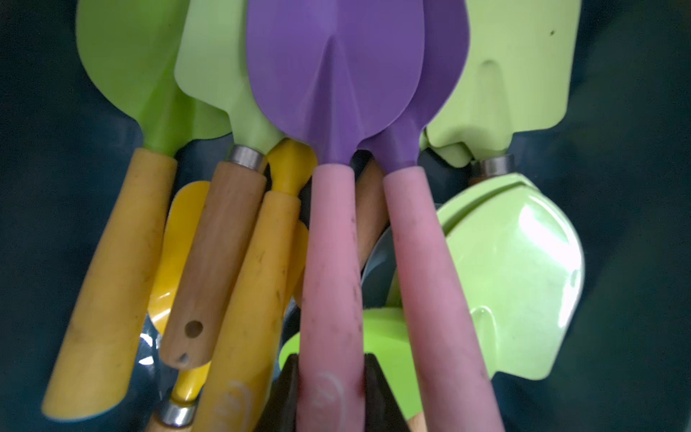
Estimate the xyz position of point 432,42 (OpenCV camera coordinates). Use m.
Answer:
(0.038, -0.061, 0.093)

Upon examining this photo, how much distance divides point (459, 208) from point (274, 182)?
0.083 metres

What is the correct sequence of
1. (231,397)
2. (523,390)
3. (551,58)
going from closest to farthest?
(231,397) < (551,58) < (523,390)

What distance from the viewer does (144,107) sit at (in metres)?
0.109

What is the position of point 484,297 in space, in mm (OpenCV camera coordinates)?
(72, 40, 116)

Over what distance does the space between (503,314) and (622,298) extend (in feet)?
0.143

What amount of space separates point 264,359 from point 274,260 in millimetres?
36

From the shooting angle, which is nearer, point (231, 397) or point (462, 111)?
point (231, 397)

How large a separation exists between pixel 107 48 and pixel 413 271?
0.149m

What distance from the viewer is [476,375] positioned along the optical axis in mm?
82

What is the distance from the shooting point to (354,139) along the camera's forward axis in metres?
0.100

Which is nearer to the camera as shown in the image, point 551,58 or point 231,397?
point 231,397

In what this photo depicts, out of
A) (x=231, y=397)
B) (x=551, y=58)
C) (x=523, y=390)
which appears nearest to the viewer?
(x=231, y=397)

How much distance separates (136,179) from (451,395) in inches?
5.81

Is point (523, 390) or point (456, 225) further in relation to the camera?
point (523, 390)

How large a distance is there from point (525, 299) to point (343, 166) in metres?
0.105

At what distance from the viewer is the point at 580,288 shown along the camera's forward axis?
10.8cm

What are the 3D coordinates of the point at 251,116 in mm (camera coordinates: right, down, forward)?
(-37, -39, 108)

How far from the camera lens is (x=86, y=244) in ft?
0.361

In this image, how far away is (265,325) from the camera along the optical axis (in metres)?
0.098

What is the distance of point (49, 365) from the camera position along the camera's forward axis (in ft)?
0.328

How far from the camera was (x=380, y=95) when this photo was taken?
9.9 centimetres

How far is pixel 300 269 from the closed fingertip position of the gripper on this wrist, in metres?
0.036

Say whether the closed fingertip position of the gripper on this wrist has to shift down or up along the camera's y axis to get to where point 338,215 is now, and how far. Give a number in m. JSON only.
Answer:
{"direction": "up", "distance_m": 0.049}

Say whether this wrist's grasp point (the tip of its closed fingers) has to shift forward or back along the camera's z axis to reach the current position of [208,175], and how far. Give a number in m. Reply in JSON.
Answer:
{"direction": "forward", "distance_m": 0.030}

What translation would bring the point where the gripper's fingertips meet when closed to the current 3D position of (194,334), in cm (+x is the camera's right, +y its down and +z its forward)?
(-5.9, -0.1, 0.6)

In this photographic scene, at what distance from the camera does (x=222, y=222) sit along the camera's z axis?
10.5 cm
